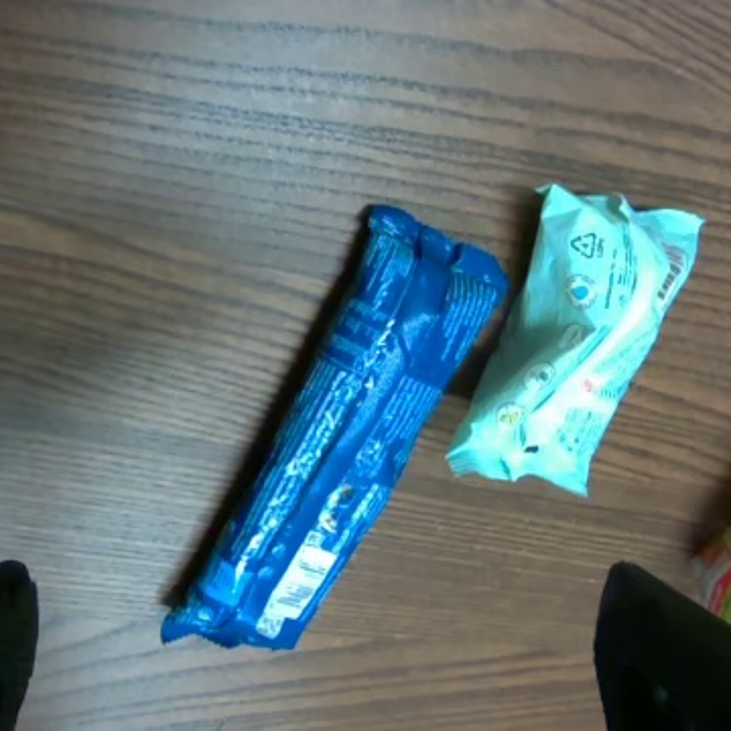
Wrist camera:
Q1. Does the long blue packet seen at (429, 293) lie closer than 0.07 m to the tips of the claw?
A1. No.

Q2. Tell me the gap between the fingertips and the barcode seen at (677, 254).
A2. 0.237 m.

